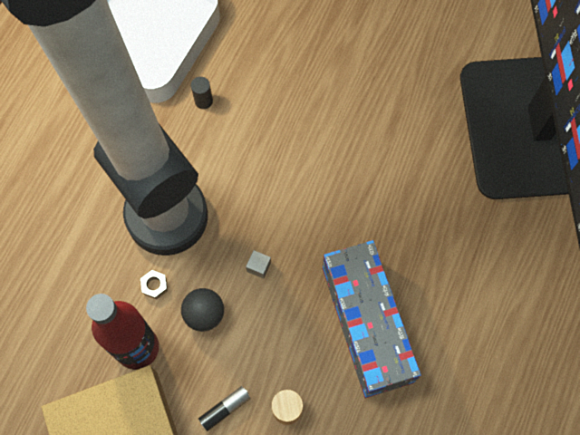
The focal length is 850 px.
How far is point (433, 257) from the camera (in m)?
1.181
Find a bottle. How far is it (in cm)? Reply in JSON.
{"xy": [122, 332], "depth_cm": 97.8}
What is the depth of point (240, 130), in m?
1.247
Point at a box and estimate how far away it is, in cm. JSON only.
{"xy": [370, 319], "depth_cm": 108.2}
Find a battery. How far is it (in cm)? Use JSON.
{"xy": [224, 408], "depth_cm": 109.3}
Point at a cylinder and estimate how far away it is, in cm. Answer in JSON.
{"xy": [201, 92], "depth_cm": 121.1}
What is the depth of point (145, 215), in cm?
101.6
